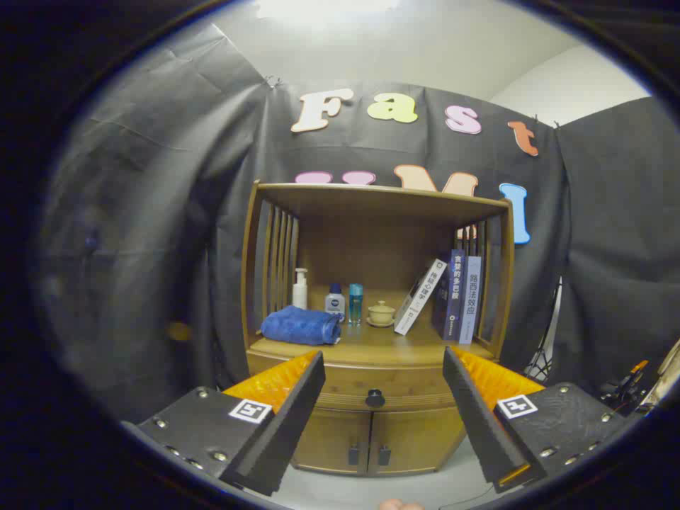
how far away is the white pump bottle near (299, 288) from the camera in this shot about 26.5in
Is the distance from the camera to the spot at (554, 379) smaller than the distance from the camera to the wooden cabinet near (380, 432)? no
From the camera, how far is the small lidded cup near (381, 312)? about 25.2in
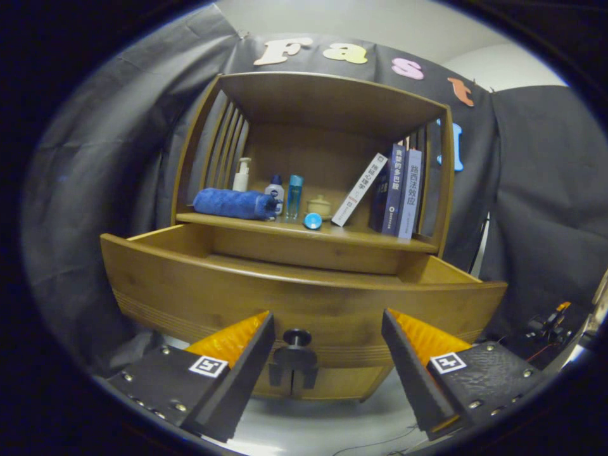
how far away is the wooden cabinet near (325, 114) from the camera in this shot about 21.0in
Is the distance from the camera to the rolled blue towel near (233, 204) smaller than the distance from the camera to the drawer near (299, 297)? no
From the camera, how far is the spot at (481, 164)? about 28.5in
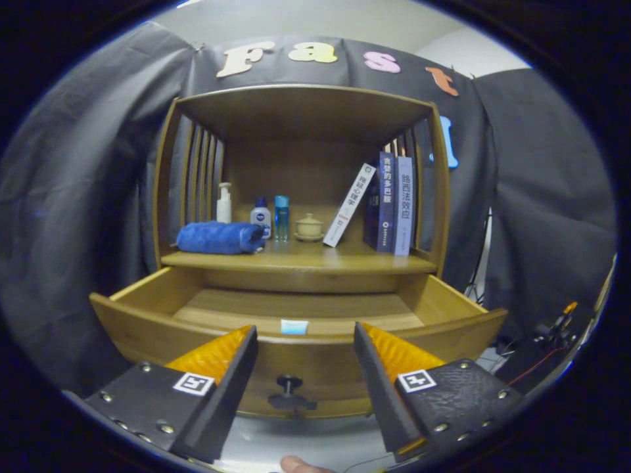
how far away is the open drawer near (290, 313) from the camera in this shot about 15.5in
Is the distance from the camera to the leaning book near (348, 204) smaller than the distance from the camera to the folded blue towel near (219, 237)? no
From the camera, how far is the spot at (292, 125)? about 20.2in
